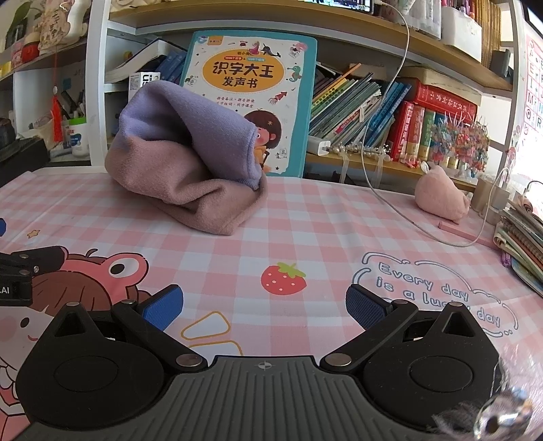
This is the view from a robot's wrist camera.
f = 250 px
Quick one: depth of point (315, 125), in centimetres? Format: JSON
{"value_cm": 48.1}
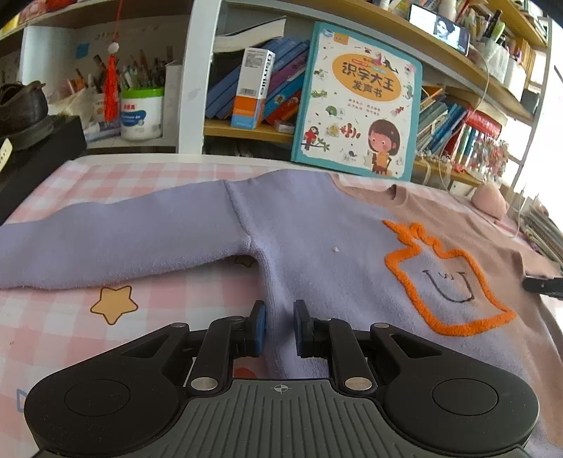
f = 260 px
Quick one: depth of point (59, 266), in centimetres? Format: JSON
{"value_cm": 15.6}
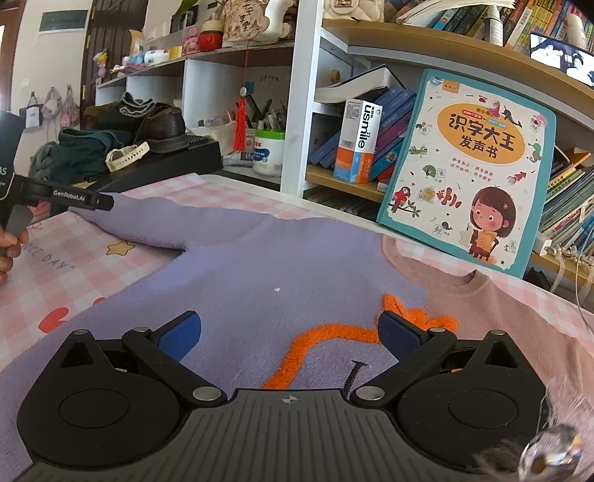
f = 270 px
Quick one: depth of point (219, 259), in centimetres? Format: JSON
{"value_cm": 25.5}
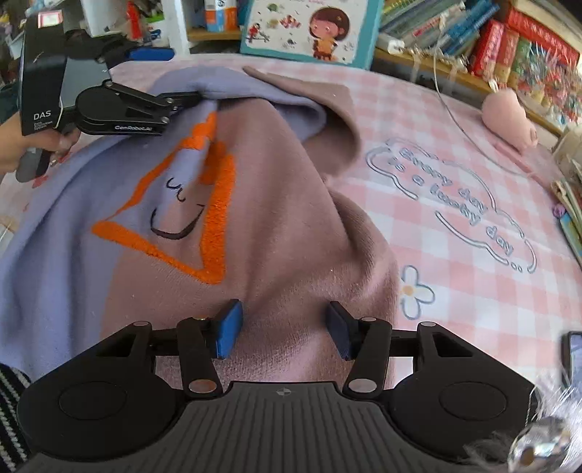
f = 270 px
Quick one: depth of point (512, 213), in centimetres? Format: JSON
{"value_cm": 22.1}
